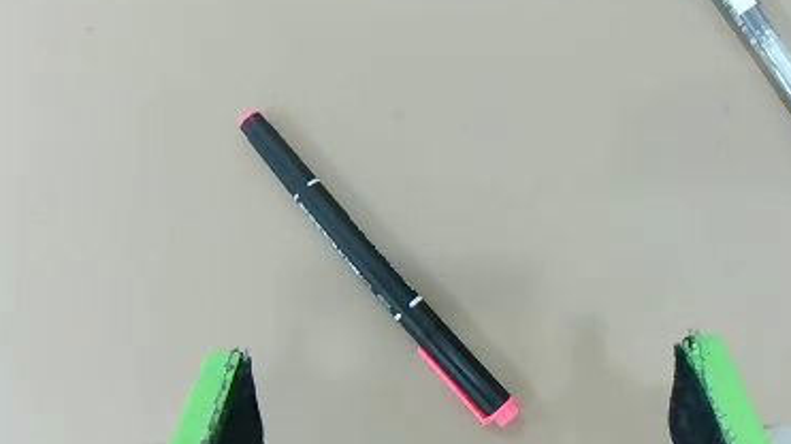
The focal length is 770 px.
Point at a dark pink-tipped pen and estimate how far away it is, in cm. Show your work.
Position in the image: (365, 263)
Edge pixels: (241, 120), (509, 424)
Size in the image = sqrt((509 - 241)^2 + (424 - 120)^2) = 405 px
Actual size ≈ 13.3 cm
Depth = focal length * actual size / size in the image = 770 * 13.3 / 405 = 25.3 cm
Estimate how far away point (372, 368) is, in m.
0.248
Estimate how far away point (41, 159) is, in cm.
27.5
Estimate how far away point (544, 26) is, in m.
0.252
